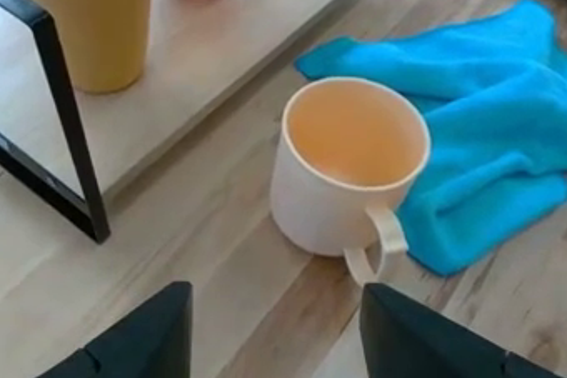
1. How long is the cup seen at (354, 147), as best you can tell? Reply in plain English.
Along its longest axis, the cup seen at (354, 147) measures 11.2 cm.
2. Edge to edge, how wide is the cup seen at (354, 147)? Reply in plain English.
The cup seen at (354, 147) measures 7.6 cm across.
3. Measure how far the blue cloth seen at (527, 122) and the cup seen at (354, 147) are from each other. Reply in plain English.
The estimated distance from the cup seen at (354, 147) to the blue cloth seen at (527, 122) is 15.2 cm.
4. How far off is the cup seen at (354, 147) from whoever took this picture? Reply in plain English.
Measured from the camera, the cup seen at (354, 147) is 36.7 cm away.
